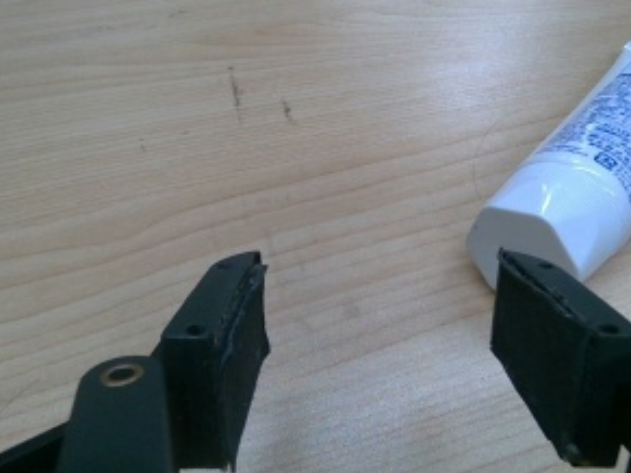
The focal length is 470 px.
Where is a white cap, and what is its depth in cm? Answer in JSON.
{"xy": [556, 215], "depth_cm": 12.9}
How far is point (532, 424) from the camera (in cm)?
13.7
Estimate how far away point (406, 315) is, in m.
0.16
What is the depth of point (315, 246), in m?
0.17
